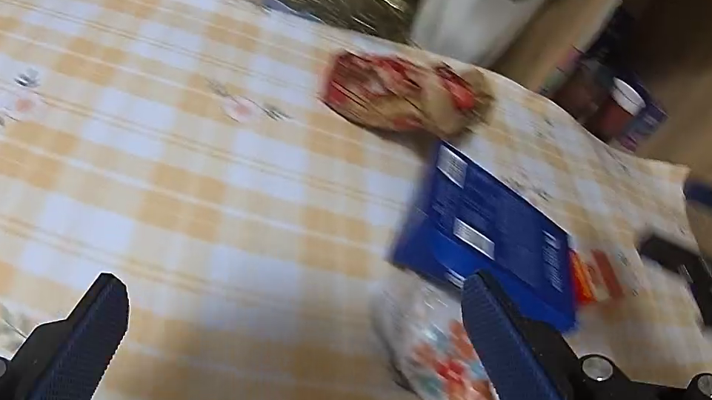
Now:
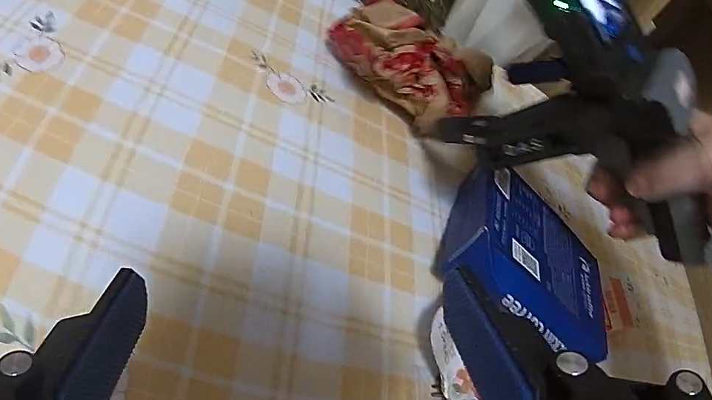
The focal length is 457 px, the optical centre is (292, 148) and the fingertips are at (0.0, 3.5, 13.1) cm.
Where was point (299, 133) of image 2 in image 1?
[256, 149]
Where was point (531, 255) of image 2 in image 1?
[482, 234]
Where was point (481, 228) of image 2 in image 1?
[423, 213]
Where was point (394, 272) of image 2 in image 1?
[347, 261]
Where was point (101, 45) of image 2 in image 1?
[77, 92]
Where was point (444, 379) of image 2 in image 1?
[398, 355]
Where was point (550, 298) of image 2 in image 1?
[505, 274]
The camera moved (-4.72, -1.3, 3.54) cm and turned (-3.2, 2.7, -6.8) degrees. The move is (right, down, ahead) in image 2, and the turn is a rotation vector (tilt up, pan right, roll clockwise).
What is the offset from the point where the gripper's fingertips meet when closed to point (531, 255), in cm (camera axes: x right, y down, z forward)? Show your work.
Match in image 1: (482, 234)
Lens distortion: too large to triangulate
Depth by eye ≈ 26.3 cm
Right of the camera ≈ 15.6 cm
Down from the camera ≈ 6.9 cm
From the fingertips = (right, down, depth) - fingertips = (15.6, 6.9, 26.3) - (0.0, 3.5, 13.1) = (15.6, 3.4, 13.2) cm
Between the fingers? no
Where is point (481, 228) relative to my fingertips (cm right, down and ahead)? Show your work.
Match in image 1: (423, 213)
Lens distortion: too large to triangulate
Depth by eye ≈ 24.7 cm
Right of the camera ≈ 11.0 cm
Down from the camera ≈ 4.6 cm
From the fingertips = (right, down, depth) - fingertips = (11.0, 4.6, 24.7) - (0.0, 3.5, 13.1) = (11.0, 1.1, 11.6) cm
Between the fingers? no
